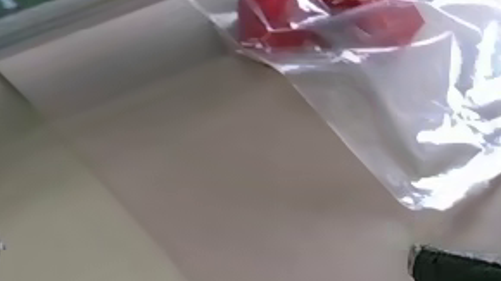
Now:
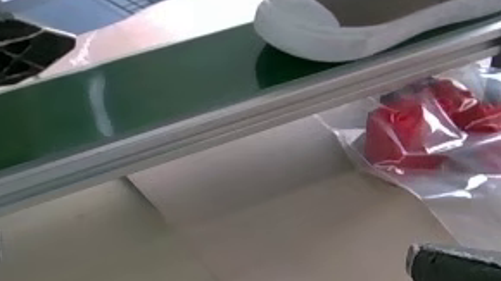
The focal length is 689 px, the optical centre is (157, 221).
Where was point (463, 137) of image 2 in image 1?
[329, 11]
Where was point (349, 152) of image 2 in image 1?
[222, 34]
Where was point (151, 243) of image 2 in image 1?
[20, 135]
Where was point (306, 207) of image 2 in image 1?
[178, 91]
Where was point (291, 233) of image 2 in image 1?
[161, 117]
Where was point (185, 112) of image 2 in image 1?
out of view
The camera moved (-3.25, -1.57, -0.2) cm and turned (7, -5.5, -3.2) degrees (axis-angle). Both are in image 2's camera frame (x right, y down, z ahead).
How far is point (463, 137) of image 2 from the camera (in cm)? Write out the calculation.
In image 1: (329, 11)
Lens distortion: small
Corrected for the turn = (329, 11) rotated by (-7, 5.5, 3.2) degrees = (404, 107)
Disparity in x = 404 - 463 = -59 px
Pixels from centre = 404 - 157 = 247 px
Depth = (focal length * move right - pixels from centre * move ahead) / disparity = (689 * (-3.25) - 247 * (-0.2)) / (-59) = (-2239.25 - (-49.4)) / (-59) = -2189.85 / (-59) = 37.1 cm
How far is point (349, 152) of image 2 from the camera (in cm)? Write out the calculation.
In image 1: (222, 34)
Lens distortion: small
Corrected for the turn = (222, 34) rotated by (-7, 5.5, 3.2) degrees = (295, 126)
Disparity in x = 295 - 349 = -54 px
Pixels from centre = 295 - 157 = 138 px
Depth = (focal length * move right - pixels from centre * move ahead) / disparity = (689 * (-3.25) - 138 * (-0.2)) / (-54) = (-2239.25 - (-27.6)) / (-54) = -2211.65 / (-54) = 41.0 cm
